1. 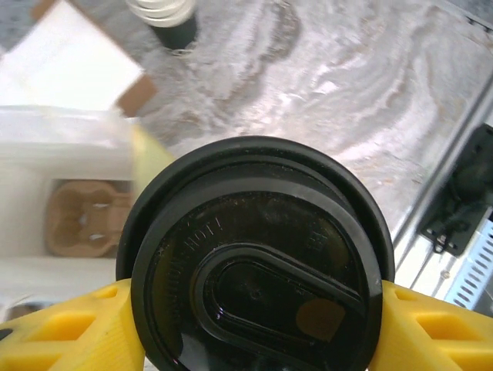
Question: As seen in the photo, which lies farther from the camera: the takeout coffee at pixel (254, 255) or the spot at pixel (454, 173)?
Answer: spot at pixel (454, 173)

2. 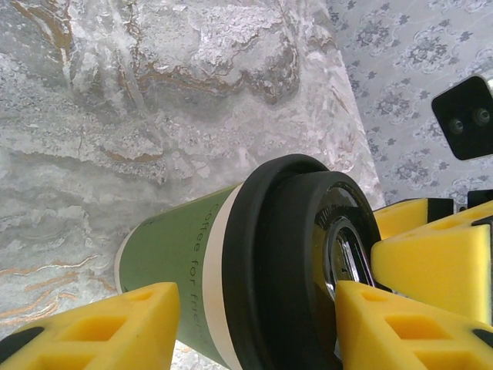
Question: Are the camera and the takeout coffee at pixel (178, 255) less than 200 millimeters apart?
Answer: Yes.

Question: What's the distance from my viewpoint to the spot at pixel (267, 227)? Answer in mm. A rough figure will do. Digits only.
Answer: 91

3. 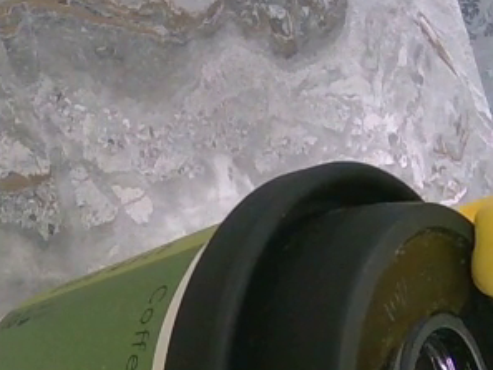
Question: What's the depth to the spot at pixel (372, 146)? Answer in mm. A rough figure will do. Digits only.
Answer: 342

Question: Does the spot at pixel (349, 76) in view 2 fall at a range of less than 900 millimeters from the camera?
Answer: Yes.

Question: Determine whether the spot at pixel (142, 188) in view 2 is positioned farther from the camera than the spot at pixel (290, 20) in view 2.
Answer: No.

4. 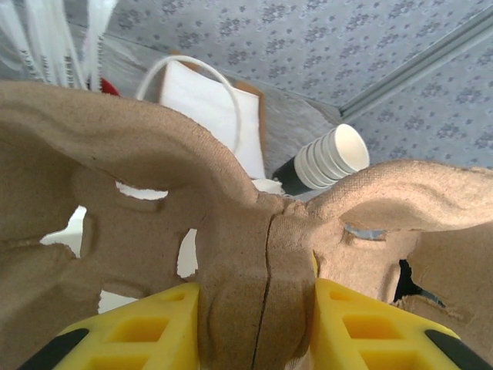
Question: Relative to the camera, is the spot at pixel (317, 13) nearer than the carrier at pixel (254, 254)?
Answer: No.

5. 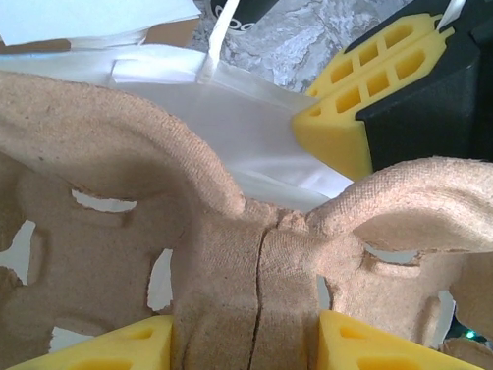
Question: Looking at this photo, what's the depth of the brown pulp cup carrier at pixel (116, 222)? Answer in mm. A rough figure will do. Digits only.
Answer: 101

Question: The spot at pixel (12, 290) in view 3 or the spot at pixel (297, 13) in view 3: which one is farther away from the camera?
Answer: spot at pixel (297, 13) in view 3

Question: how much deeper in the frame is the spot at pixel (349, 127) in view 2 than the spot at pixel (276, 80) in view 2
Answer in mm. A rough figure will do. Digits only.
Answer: 112

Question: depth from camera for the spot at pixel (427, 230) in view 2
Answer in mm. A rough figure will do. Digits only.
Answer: 116

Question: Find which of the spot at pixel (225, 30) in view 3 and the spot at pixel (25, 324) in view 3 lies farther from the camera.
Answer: spot at pixel (225, 30) in view 3

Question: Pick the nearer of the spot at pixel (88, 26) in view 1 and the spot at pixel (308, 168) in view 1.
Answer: spot at pixel (308, 168) in view 1

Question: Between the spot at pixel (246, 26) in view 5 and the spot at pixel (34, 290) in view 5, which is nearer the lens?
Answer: spot at pixel (34, 290) in view 5

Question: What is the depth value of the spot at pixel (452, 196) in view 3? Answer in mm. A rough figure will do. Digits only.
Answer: 399

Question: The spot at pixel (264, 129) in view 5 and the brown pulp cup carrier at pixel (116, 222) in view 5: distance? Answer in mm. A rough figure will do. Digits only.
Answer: 85

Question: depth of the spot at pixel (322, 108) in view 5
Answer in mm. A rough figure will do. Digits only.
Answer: 149

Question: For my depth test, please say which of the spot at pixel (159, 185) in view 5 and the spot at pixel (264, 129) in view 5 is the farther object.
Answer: spot at pixel (264, 129) in view 5

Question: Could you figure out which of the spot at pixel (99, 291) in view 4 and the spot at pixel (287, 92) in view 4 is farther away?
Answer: spot at pixel (287, 92) in view 4

